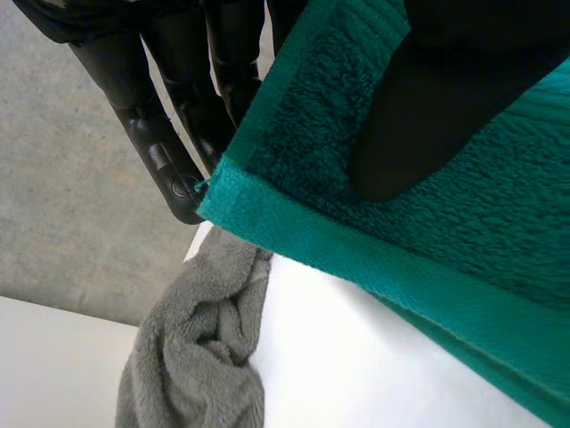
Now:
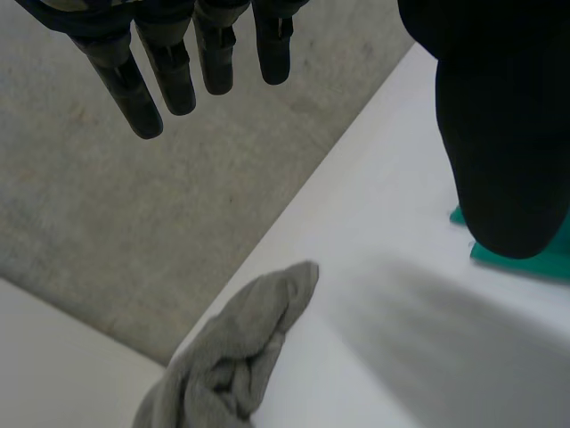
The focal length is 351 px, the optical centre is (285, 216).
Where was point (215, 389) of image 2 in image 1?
[198, 340]
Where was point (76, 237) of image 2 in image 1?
[5, 213]
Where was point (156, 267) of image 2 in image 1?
[113, 227]
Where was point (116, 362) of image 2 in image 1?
[95, 337]
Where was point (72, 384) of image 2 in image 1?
[47, 372]
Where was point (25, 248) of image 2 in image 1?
out of view
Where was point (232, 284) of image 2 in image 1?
[204, 228]
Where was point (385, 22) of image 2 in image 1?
out of view
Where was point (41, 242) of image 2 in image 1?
out of view
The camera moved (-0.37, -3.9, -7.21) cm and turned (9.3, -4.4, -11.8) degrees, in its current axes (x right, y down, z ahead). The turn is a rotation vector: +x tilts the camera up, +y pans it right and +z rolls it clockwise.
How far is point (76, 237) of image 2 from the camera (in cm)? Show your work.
Match in image 1: (5, 213)
Lens distortion: small
Without the rotation = (5, 213) rotated by (-9.3, 4.4, 11.8) degrees = (47, 217)
Disparity in x = 47 - 76 = -29 px
Pixels from centre = 47 - 285 = -238 px
Depth = (focal length * move right - pixels from centre * move ahead) / disparity = (351 * (-0.37) - (-238) * (-7.21)) / (-29) = (-129.87 - 1715.98) / (-29) = -1845.85 / (-29) = 63.6 cm
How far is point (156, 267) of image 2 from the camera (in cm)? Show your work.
Match in image 1: (113, 227)
Lens distortion: small
Without the rotation = (113, 227) rotated by (-9.3, 4.4, 11.8) degrees = (139, 251)
Disparity in x = 139 - 156 = -17 px
Pixels from centre = 139 - 285 = -146 px
Depth = (focal length * move right - pixels from centre * move ahead) / disparity = (351 * (-0.37) - (-146) * (-7.21)) / (-17) = (-129.87 - 1052.66) / (-17) = -1182.53 / (-17) = 69.6 cm
